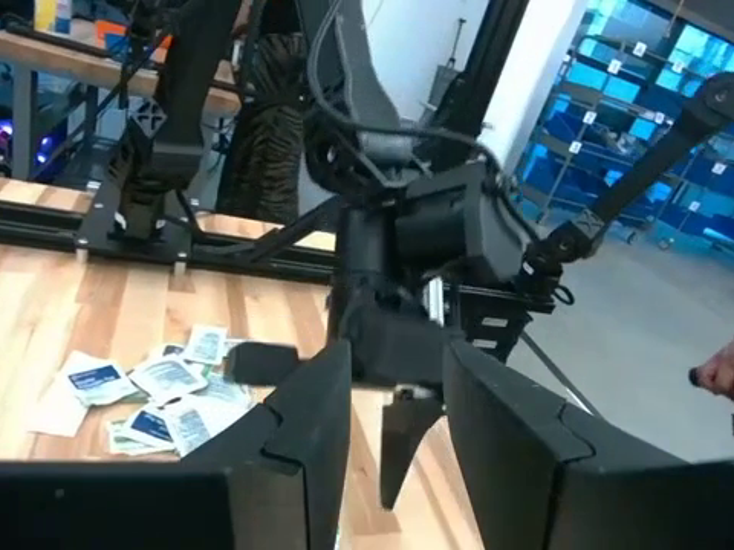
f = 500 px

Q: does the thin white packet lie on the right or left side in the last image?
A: left
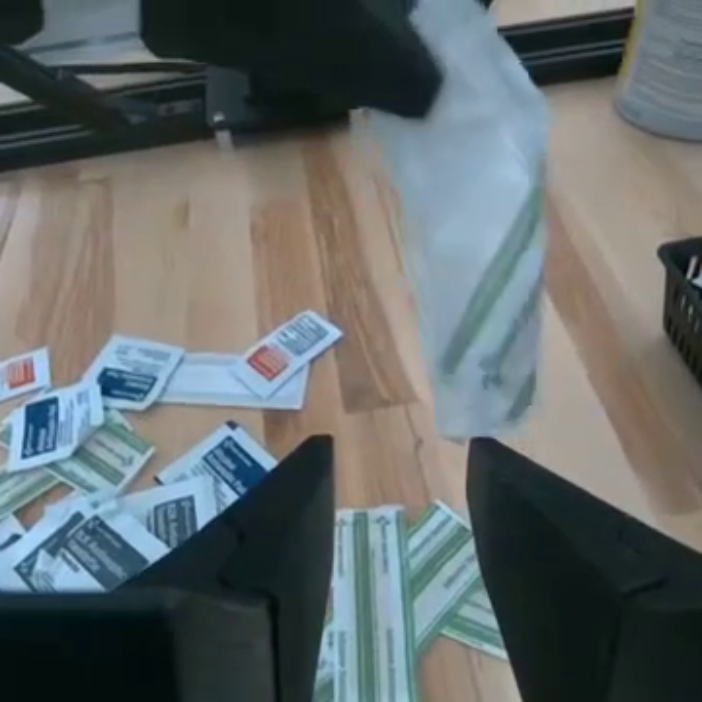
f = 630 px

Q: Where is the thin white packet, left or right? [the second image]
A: right
